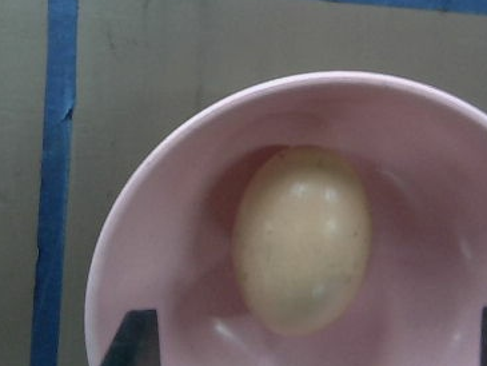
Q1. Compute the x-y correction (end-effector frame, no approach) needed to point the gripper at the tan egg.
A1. left by 0.3 cm and up by 2.0 cm

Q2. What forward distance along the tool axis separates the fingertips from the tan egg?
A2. ~2.3 cm

